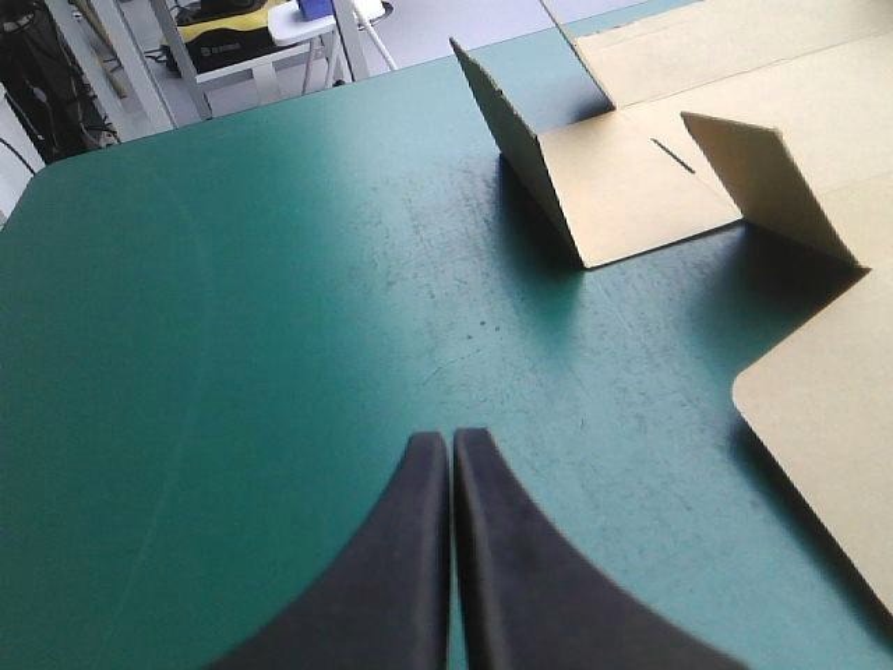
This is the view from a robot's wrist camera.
**Question:** how far left-right is the teal-green cover at pixel (253, 363) relative to the hand
Use inches.
**Answer:** left by 4.4 inches

**Question:** Along the gripper's pointing direction, would the brown box at pixel (656, 196) lie beyond a 7 inches advance? Return a boolean.
**Answer:** true

**Question:** How far ahead of the fingertips is the teal-green cover at pixel (253, 363), measured along the gripper's pointing direction? Use inches.
**Answer:** about 10.9 inches

**Question:** Exercise: find the lateral displacement from the fingertips to the brown box at pixel (656, 196). Use inches.
**Answer:** right by 5.8 inches

